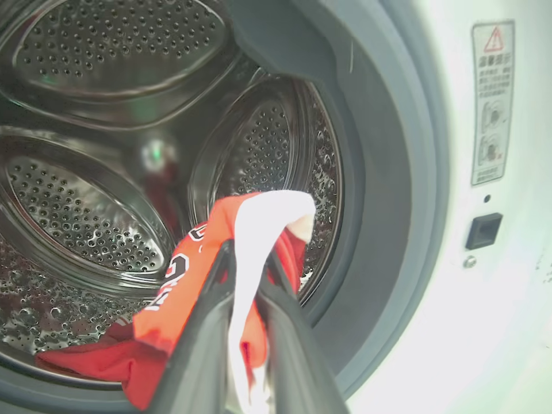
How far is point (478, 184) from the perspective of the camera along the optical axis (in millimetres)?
136

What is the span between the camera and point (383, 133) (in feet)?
0.364

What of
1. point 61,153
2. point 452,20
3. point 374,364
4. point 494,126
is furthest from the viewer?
point 61,153

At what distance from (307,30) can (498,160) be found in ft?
0.355

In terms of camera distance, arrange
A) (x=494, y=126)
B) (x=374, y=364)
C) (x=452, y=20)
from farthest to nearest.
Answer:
1. (x=374, y=364)
2. (x=494, y=126)
3. (x=452, y=20)

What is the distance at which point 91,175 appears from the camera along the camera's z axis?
39.0 cm

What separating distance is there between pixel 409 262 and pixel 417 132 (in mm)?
64

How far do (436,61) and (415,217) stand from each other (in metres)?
0.062

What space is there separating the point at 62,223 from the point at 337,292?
423mm

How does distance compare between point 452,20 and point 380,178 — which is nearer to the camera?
point 452,20

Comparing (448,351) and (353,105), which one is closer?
(353,105)

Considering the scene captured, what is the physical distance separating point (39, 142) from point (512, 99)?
1.571ft

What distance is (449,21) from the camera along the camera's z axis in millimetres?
98

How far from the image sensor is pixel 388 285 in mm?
150

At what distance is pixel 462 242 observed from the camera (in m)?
0.149

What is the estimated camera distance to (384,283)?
152 millimetres

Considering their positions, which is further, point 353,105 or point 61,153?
point 61,153

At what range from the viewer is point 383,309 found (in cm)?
15.5

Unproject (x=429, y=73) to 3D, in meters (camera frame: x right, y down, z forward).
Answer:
(0.055, -0.048, 0.102)

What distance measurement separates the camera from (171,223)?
1.486ft

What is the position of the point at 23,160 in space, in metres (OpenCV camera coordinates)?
(-0.344, -0.063, 0.345)

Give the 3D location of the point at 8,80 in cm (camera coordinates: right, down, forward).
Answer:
(-32.6, -15.5, 29.9)

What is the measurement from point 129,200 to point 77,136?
0.387 feet
